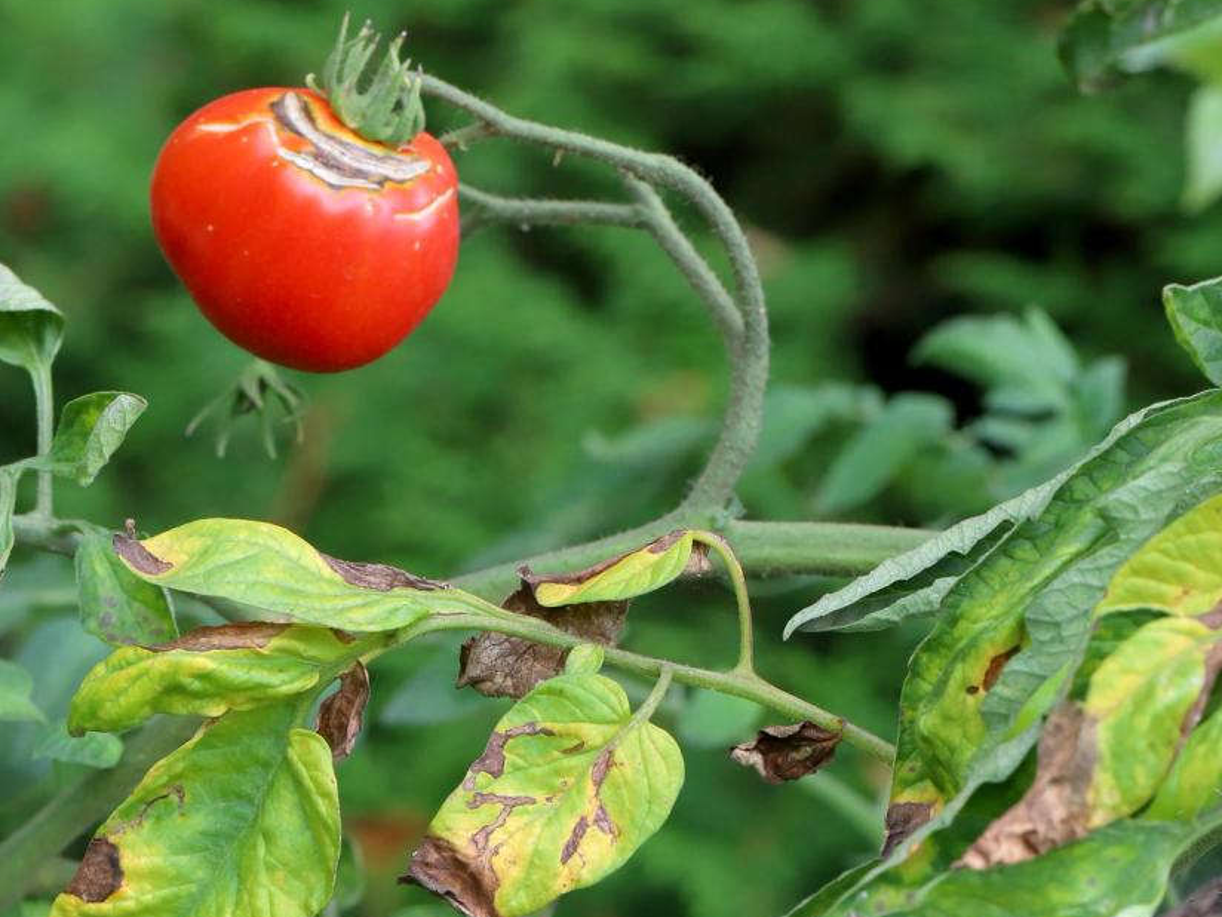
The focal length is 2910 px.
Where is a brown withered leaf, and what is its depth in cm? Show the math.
Position in the image: (534, 658)
Edge pixels: (456, 680), (628, 604)
Span in pixels = √((628 - 456)² + (680 - 604)²) = 188 px
Real span ≈ 3.5 cm
Distance = focal length · real span / span in pixels = 2910 · 3.5 / 188 = 54.2 cm
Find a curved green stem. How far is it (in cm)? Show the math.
Position in the image: (728, 241)
Edge pixels: (438, 77), (757, 441)
Span in pixels = √((757 - 438)² + (441 - 77)²) = 484 px
Real span ≈ 10.2 cm
Distance = focal length · real span / span in pixels = 2910 · 10.2 / 484 = 61.3 cm
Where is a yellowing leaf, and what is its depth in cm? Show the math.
Position in the image: (288, 576)
Edge pixels: (117, 545), (491, 609)
Span in pixels = √((491 - 117)² + (609 - 545)²) = 379 px
Real span ≈ 6.5 cm
Distance = focal length · real span / span in pixels = 2910 · 6.5 / 379 = 49.9 cm
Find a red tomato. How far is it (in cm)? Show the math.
Position in the image: (303, 227)
Edge pixels: (159, 156), (438, 296)
Span in pixels = √((438 - 159)² + (296 - 156)²) = 312 px
Real span ≈ 6.8 cm
Distance = focal length · real span / span in pixels = 2910 · 6.8 / 312 = 63.4 cm
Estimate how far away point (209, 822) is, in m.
0.506
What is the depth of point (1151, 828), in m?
0.456
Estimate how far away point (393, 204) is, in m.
0.634
